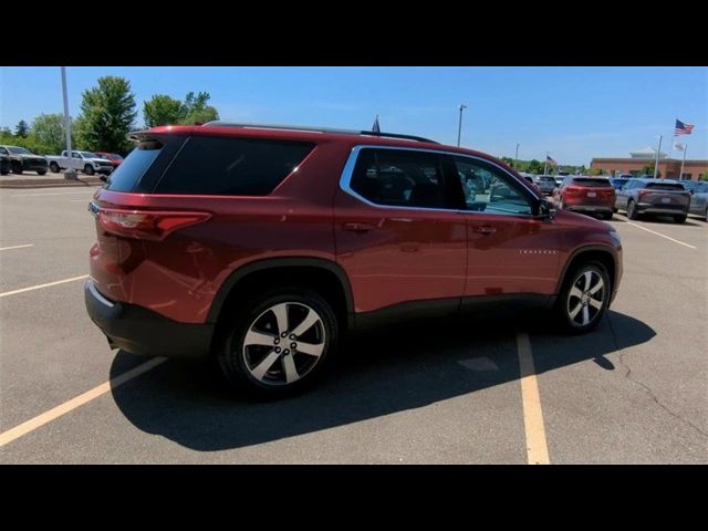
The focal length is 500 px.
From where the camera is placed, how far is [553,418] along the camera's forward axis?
129 inches

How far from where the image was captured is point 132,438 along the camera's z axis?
113 inches

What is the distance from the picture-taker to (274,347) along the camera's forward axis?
331 cm

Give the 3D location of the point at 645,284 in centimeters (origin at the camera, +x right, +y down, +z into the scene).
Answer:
(429, 28, 731)

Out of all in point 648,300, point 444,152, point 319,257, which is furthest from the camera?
point 648,300

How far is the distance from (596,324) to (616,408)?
1.78m

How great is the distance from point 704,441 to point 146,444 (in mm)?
3355

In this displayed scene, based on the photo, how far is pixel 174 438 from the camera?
9.52ft

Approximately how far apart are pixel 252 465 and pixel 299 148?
2.00 m

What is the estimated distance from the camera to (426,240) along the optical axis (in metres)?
3.74

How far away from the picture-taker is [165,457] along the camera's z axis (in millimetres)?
2721

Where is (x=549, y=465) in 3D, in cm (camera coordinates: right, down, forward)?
(109, 111, 277)

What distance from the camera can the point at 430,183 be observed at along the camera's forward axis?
389 cm

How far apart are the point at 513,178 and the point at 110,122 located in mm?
67414

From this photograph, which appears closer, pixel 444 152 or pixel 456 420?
pixel 456 420

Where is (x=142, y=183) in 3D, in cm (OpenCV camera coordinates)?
(-128, -50, 300)

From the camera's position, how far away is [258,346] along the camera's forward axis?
10.8 feet

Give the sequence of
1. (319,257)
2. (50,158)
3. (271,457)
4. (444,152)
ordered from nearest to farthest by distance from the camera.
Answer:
(271,457) < (319,257) < (444,152) < (50,158)

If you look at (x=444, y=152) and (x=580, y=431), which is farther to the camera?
(x=444, y=152)

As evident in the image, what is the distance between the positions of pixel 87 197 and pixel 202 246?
17918 millimetres

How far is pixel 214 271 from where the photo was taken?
3.00 metres

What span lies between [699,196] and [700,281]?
1460 cm

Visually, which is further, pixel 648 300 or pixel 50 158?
pixel 50 158
